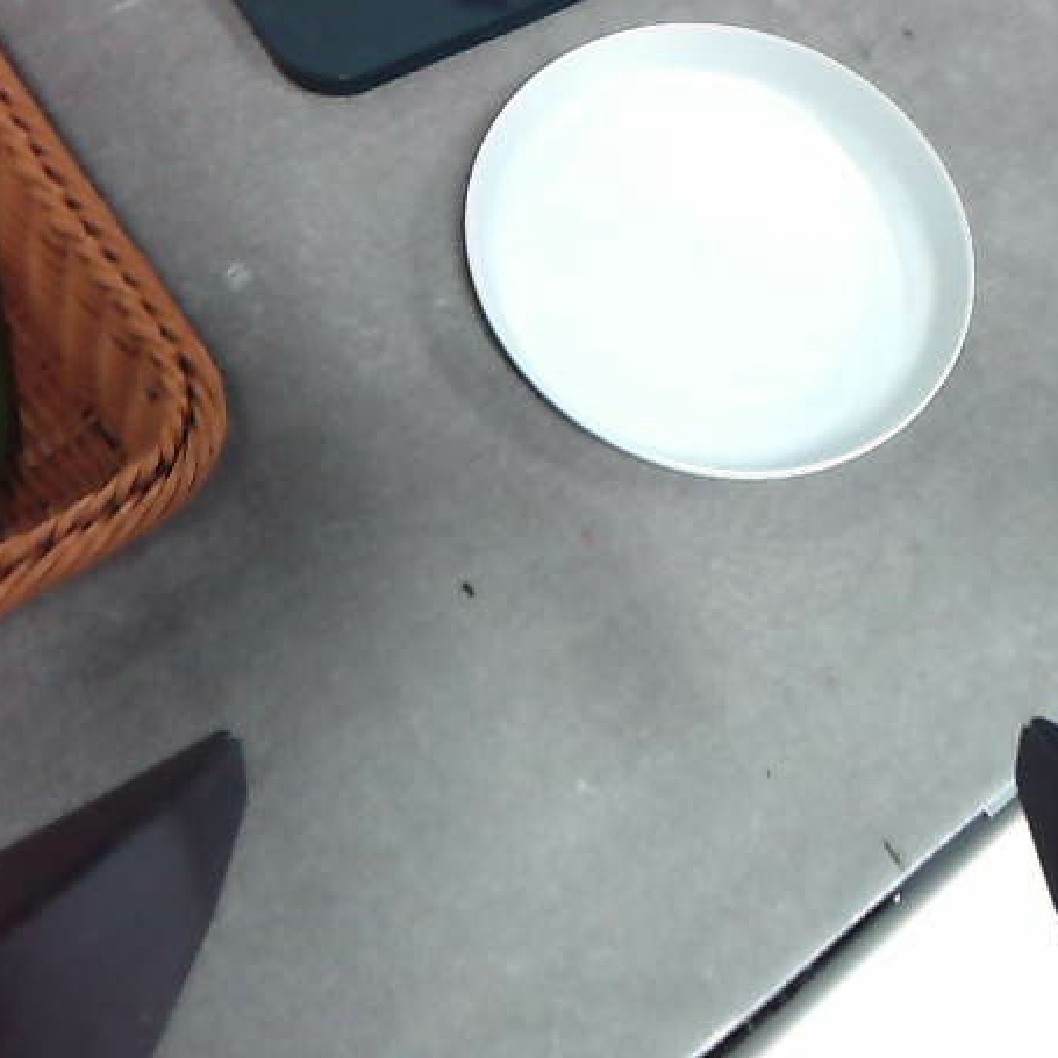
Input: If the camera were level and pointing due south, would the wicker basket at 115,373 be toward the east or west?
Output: east
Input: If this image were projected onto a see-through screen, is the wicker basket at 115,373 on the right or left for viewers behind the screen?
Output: right
